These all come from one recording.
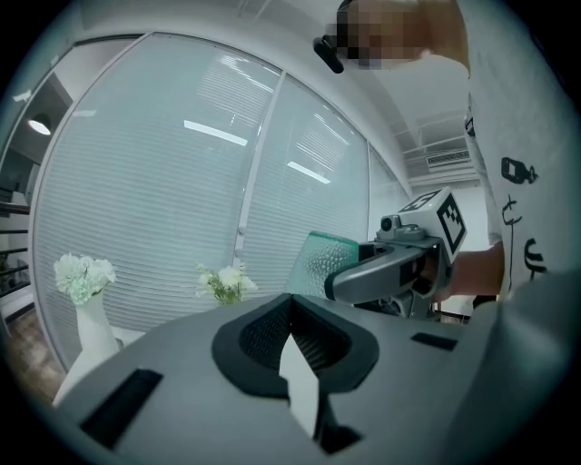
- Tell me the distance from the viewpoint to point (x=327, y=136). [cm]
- 90.0 cm
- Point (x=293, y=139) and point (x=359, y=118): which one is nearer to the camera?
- point (x=293, y=139)
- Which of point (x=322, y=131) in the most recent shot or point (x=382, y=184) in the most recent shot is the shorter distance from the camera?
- point (x=322, y=131) in the most recent shot
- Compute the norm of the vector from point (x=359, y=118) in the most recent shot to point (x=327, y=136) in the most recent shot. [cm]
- 85.3 cm
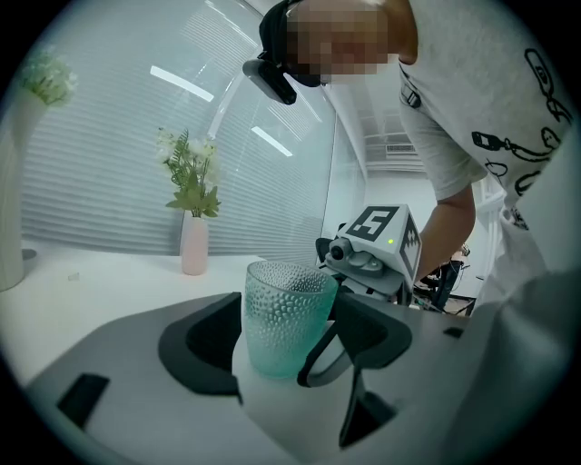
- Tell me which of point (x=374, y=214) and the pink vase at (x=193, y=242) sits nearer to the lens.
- point (x=374, y=214)
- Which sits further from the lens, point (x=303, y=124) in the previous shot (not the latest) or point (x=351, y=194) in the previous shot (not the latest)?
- point (x=351, y=194) in the previous shot (not the latest)
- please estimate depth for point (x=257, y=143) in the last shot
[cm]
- 59.9 cm
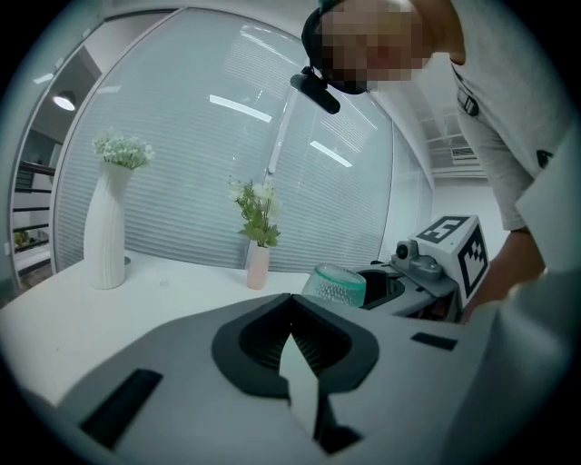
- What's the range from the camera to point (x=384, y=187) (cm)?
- 100.8 cm
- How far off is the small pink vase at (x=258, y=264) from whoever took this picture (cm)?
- 36.5 cm
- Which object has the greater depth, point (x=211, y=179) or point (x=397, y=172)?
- point (x=397, y=172)
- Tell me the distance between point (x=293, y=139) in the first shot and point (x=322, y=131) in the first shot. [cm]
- 33.5 cm
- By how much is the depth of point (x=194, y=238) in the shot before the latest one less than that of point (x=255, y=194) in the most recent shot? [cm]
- 8.9 cm
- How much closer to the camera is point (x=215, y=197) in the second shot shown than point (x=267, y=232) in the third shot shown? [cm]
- 8.7 cm
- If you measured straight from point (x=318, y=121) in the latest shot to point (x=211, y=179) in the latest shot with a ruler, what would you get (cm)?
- 67.3 cm
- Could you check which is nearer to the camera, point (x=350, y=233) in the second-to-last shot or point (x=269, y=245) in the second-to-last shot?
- point (x=350, y=233) in the second-to-last shot
